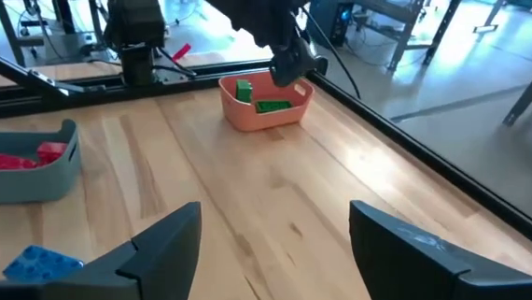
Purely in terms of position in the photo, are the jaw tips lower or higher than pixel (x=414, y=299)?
higher

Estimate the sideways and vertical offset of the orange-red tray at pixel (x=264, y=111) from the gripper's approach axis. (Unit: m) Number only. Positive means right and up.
0.007, -0.040

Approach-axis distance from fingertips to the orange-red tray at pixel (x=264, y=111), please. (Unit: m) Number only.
0.424

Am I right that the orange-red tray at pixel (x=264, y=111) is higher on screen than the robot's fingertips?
yes

